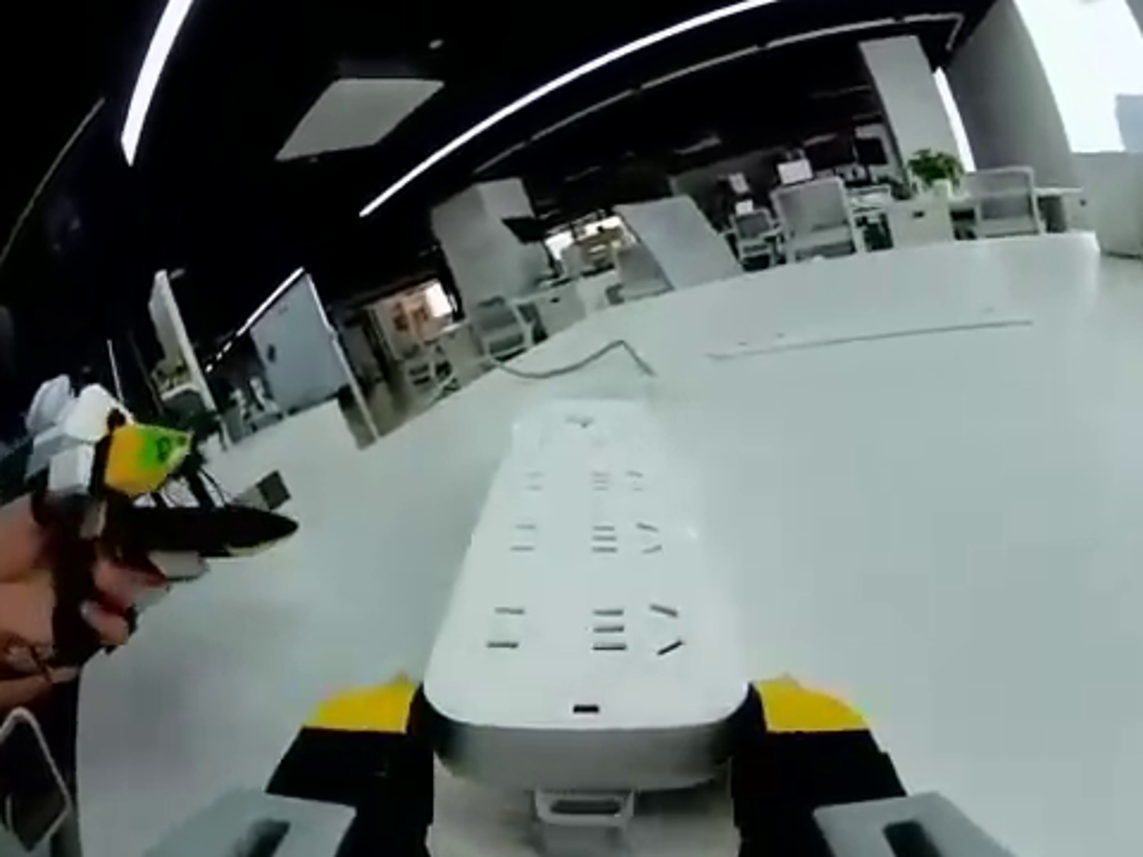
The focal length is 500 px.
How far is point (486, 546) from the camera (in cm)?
14.5
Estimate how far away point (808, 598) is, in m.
0.150
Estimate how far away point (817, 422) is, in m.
0.260
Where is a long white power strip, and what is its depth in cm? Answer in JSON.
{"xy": [582, 670], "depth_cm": 9.9}
